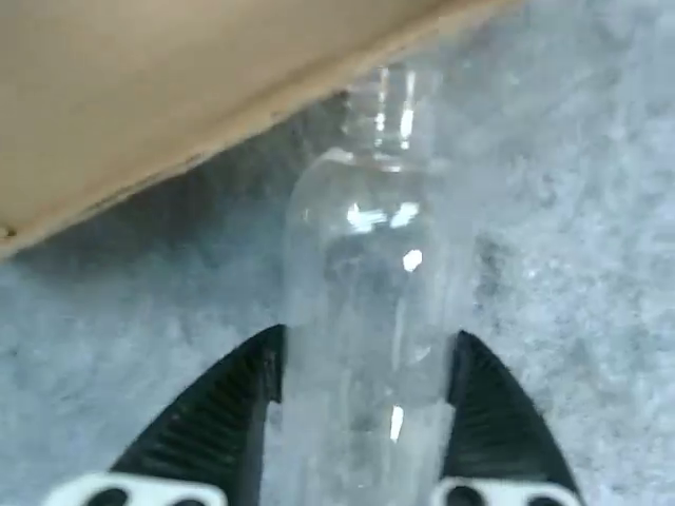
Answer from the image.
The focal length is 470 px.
depth to the spot at (267,26): 0.106 metres
d(the spot at (447,155), the spot at (267,26)): 0.051 metres
nearest to cam (the spot at (3,338)|the spot at (447,155)): the spot at (447,155)
Distance (the spot at (361,212), the spot at (224,221)): 0.038 metres
range to the spot at (361,212): 0.113 metres
depth at the spot at (317,136): 0.115 metres
the spot at (592,175) observed depth: 0.116 metres
